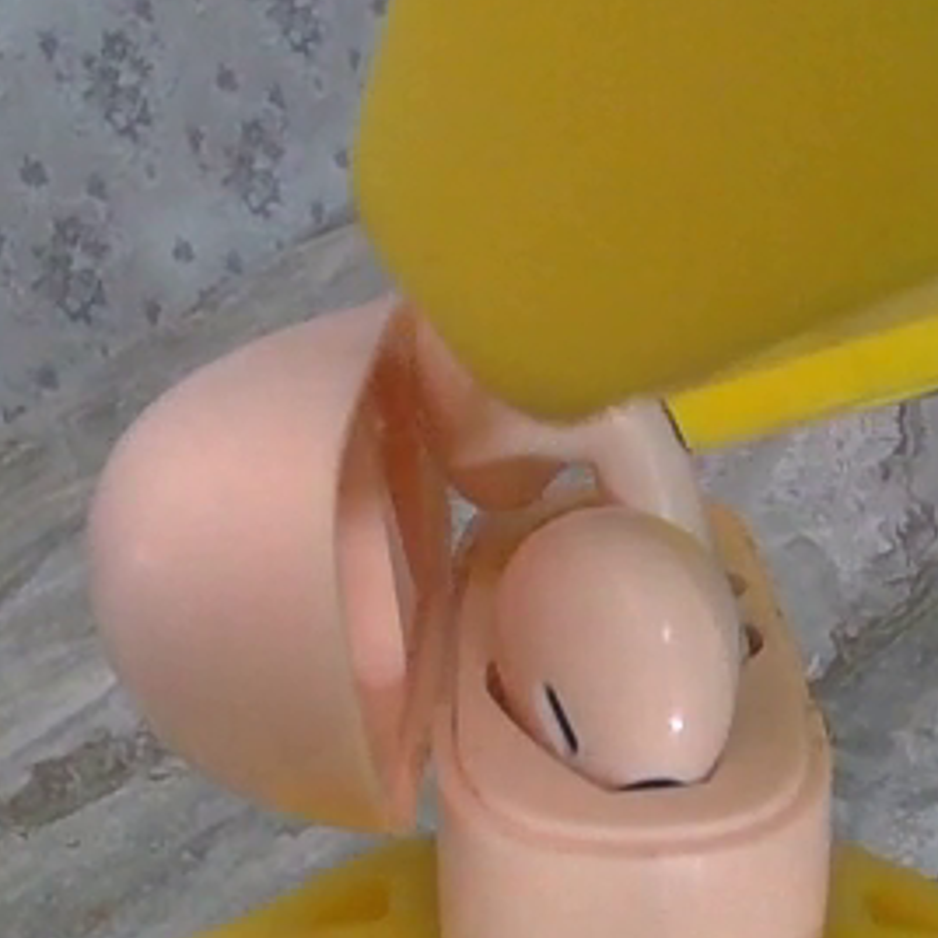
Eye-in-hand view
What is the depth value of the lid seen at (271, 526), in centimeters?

6.6 centimeters.

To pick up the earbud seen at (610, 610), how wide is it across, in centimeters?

1.2 centimeters.

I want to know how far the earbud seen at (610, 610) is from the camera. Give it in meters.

0.067 meters.

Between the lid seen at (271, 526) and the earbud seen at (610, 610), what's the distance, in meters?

0.017 meters.

